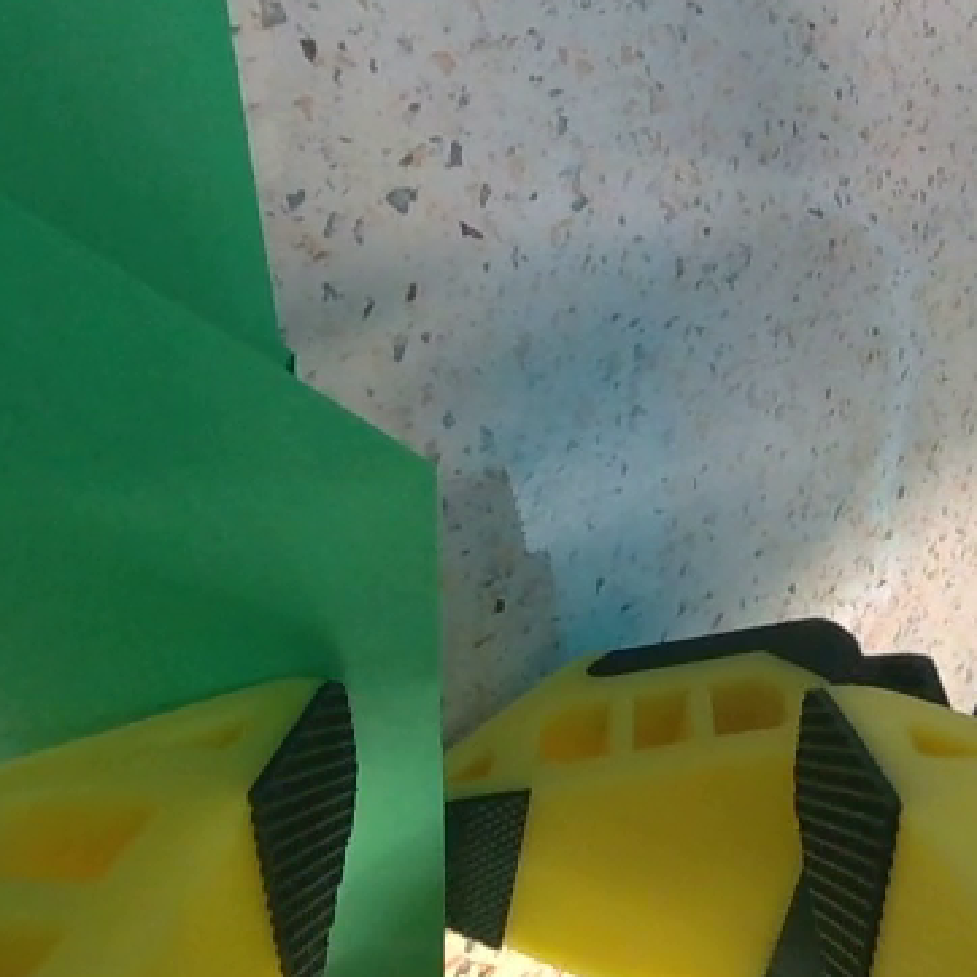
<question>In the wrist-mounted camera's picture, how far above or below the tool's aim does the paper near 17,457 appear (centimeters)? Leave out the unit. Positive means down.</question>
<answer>-2.9</answer>
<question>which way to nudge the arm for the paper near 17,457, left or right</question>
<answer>left</answer>
